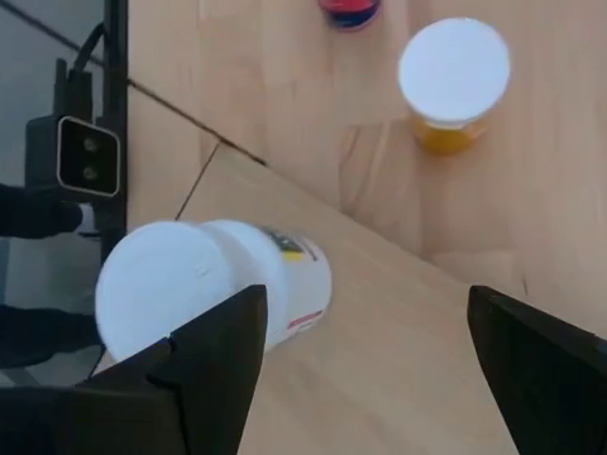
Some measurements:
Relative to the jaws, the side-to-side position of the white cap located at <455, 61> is 4.0 cm to the right.
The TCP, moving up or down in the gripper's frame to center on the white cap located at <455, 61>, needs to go 6.2 cm up.
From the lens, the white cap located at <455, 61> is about 16.8 cm away.
